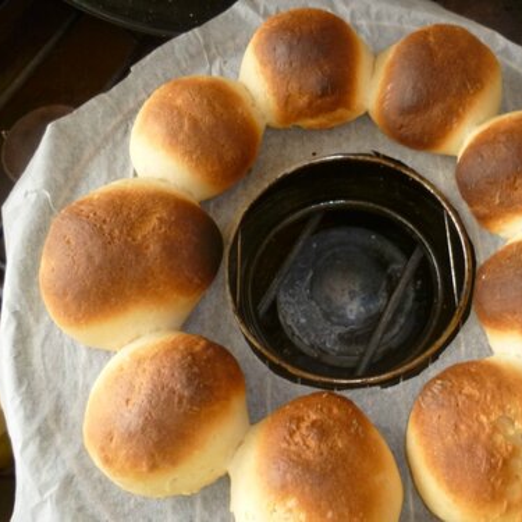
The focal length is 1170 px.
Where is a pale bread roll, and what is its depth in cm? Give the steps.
Location: (127, 262)
Edge pixels: (46, 308), (209, 216)
Size in the image = √((209 - 46)² + (308 - 216)²) = 187 px
True size ≈ 7.2 cm
Distance from the camera = focal length × true size / size in the image = 1170 × 7.2 / 187 = 45.0 cm
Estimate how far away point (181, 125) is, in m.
0.47
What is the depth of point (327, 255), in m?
0.52
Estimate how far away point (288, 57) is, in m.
0.48
